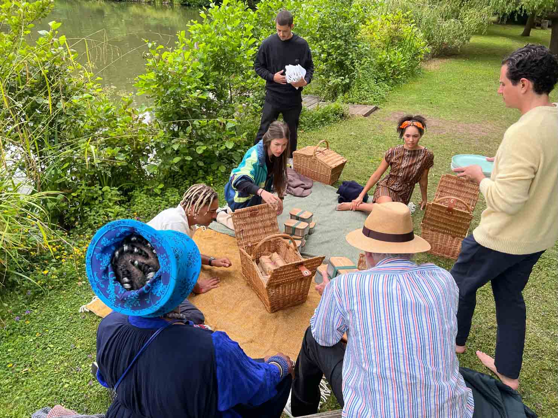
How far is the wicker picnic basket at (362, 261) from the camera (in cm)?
360.2
